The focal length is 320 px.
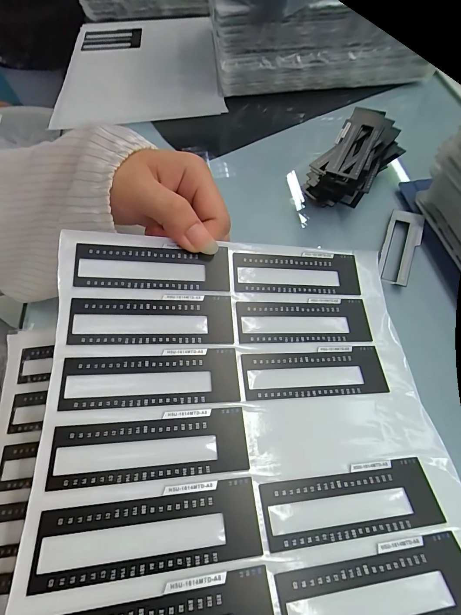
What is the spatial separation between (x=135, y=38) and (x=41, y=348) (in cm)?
54.4

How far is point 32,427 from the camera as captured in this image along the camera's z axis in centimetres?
20.9

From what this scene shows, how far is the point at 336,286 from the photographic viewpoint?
0.703ft

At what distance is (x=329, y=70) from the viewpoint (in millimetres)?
384

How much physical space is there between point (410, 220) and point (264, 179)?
0.249 meters

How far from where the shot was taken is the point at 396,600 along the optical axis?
13.0 centimetres

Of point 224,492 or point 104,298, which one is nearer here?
point 224,492

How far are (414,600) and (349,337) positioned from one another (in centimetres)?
12.3

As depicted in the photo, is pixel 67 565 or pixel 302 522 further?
pixel 302 522

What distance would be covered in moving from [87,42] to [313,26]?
0.375 meters

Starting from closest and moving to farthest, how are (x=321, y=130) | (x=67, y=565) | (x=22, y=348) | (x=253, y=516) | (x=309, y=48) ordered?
1. (x=67, y=565)
2. (x=253, y=516)
3. (x=22, y=348)
4. (x=309, y=48)
5. (x=321, y=130)

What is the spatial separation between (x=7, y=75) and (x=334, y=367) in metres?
1.686

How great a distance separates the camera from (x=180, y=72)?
456 mm

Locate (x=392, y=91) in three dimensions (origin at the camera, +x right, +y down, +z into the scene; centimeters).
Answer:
(20.6, -27.5, 41.4)

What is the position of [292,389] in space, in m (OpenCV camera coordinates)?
(0.034, 0.045, 0.178)

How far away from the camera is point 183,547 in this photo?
13.1cm

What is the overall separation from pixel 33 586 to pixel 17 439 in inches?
4.37

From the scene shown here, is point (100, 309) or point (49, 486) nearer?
point (49, 486)

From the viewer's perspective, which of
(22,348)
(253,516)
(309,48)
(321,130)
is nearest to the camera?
(253,516)

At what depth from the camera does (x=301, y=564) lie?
0.134 m

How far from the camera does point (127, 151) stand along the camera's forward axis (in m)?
0.198

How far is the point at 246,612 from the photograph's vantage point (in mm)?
121

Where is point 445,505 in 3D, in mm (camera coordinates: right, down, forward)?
(105, 96, 158)
